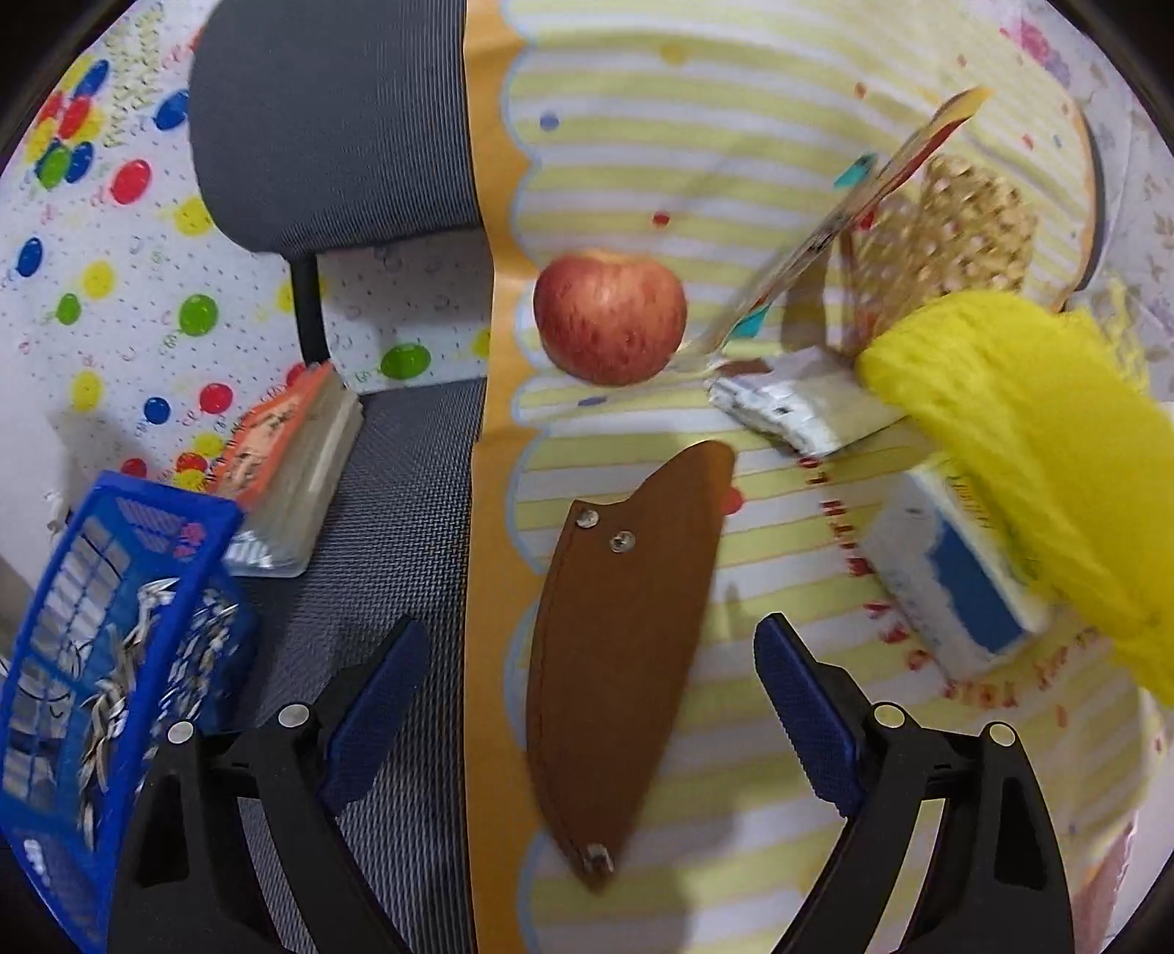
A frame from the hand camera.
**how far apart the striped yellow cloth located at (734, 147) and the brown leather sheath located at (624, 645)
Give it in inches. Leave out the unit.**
9.4

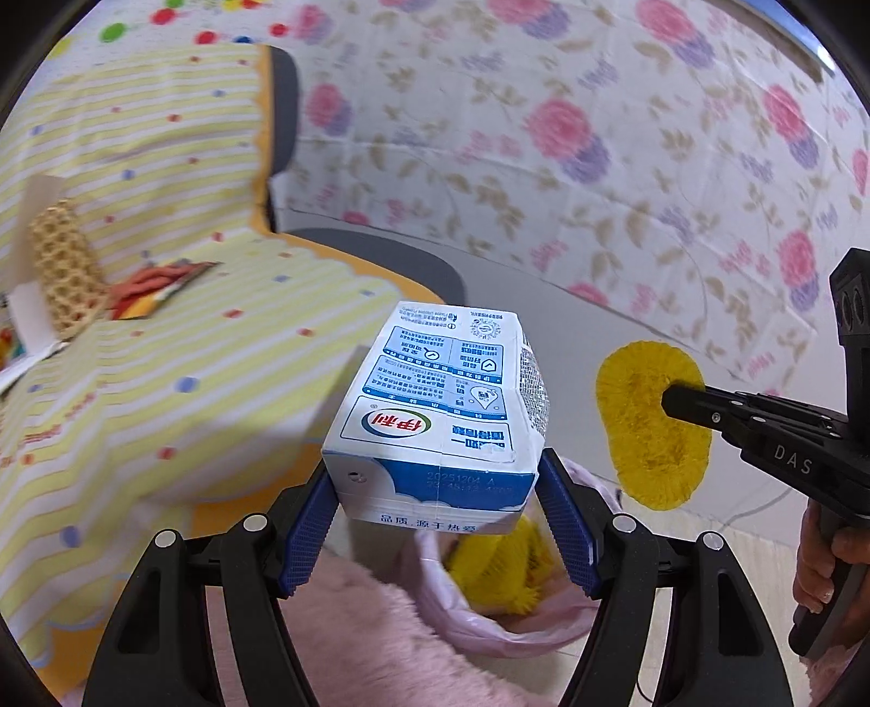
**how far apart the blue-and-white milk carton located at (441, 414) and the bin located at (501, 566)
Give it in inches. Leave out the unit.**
17.3

